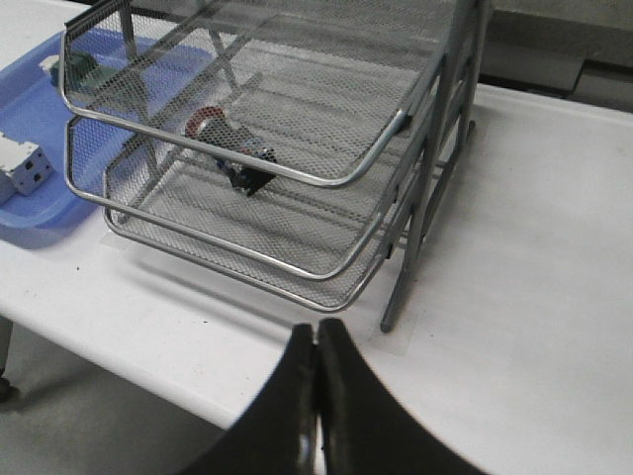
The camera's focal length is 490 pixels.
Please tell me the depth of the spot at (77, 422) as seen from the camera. 1.104 m.
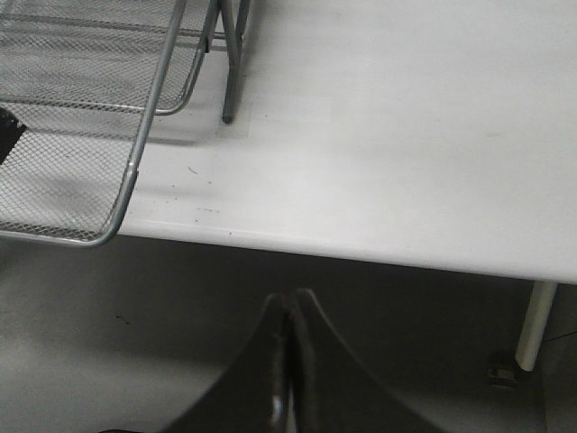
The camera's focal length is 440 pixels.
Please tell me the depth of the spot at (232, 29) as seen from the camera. 0.397 m.
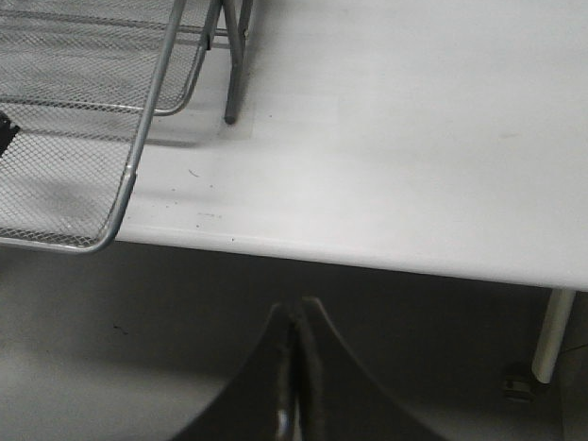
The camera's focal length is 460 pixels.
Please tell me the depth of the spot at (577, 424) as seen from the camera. 0.843 m.
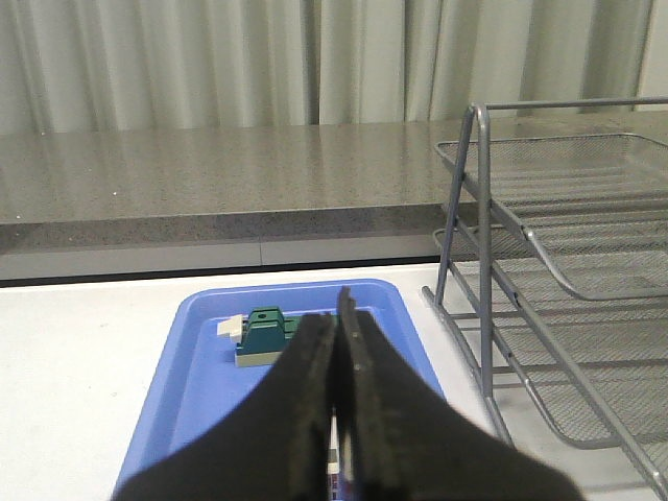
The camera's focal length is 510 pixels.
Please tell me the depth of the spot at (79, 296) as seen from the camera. 0.703 m.
